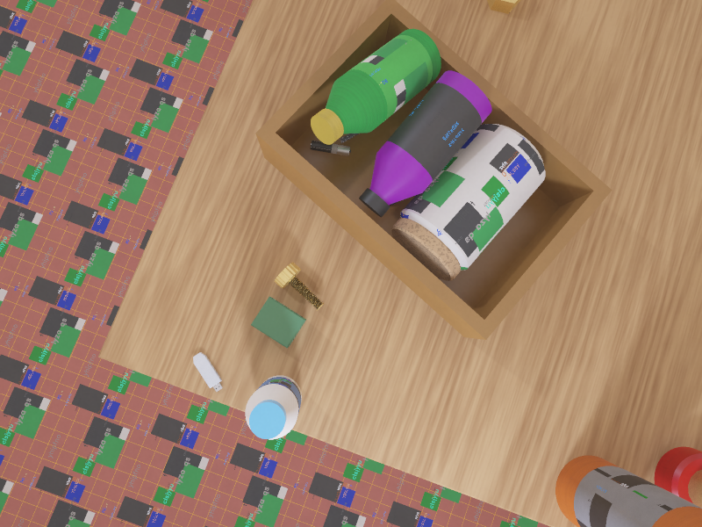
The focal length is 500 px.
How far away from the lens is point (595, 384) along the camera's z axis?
0.555 metres

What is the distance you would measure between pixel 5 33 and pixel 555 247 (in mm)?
1745

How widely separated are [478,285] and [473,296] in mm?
13

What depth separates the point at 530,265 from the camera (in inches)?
19.24

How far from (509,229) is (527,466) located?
26.0 cm

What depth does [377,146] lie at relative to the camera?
568mm

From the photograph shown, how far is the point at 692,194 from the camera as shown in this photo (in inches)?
23.09

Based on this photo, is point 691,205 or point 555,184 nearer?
point 555,184

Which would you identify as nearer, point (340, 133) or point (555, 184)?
point (340, 133)

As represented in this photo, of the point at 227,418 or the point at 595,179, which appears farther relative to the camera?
the point at 227,418

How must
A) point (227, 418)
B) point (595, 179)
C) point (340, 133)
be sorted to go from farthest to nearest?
1. point (227, 418)
2. point (595, 179)
3. point (340, 133)

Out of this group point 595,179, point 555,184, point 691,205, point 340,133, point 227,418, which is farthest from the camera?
point 227,418

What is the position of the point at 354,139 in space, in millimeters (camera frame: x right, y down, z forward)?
(4, -141, 567)

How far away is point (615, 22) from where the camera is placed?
60.5cm

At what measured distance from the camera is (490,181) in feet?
1.568

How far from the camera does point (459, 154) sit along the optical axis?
0.504 m

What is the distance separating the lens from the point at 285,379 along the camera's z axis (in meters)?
0.514

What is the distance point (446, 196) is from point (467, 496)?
1.230 m

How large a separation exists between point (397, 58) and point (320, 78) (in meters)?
0.079

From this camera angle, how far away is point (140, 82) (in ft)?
4.971

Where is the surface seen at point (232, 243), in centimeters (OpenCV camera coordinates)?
(-13.1, -2.2, 54.9)

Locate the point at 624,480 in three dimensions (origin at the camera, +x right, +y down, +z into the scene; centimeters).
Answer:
(25.4, 20.2, 46.3)

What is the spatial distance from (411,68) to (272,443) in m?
1.204
